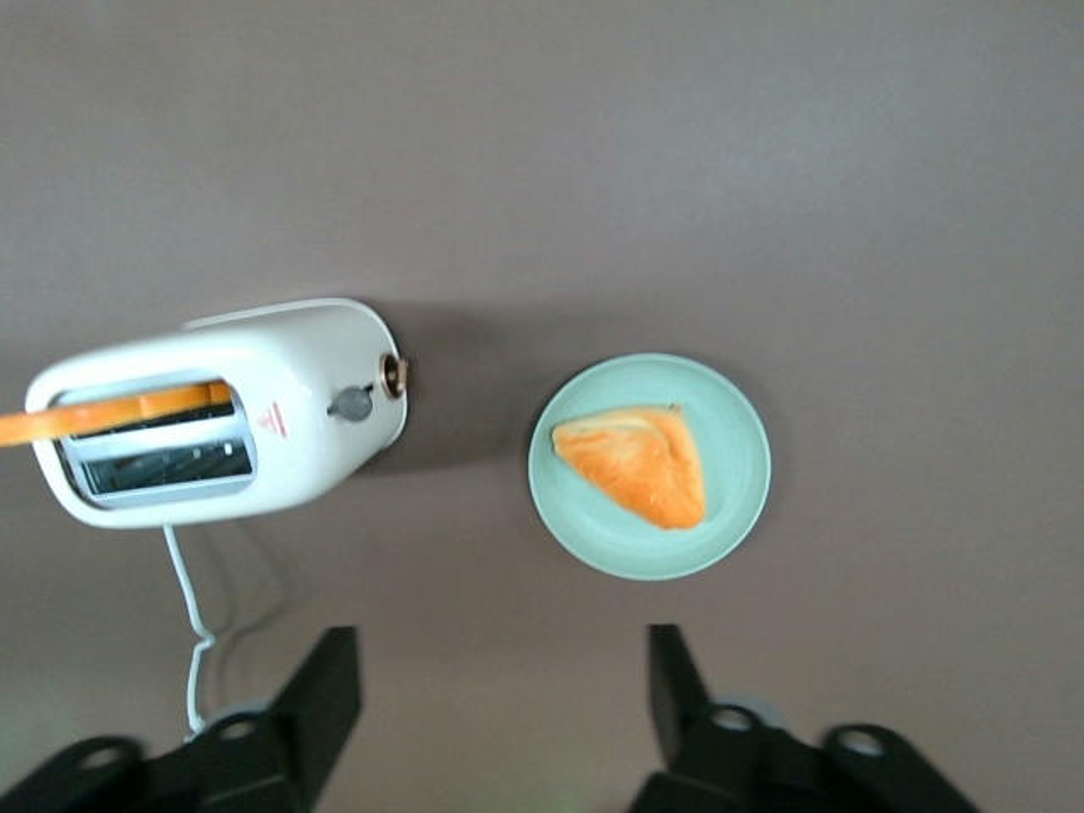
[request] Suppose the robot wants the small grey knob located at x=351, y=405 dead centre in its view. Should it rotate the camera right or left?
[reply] left
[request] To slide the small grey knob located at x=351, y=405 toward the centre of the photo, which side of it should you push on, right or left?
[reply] left
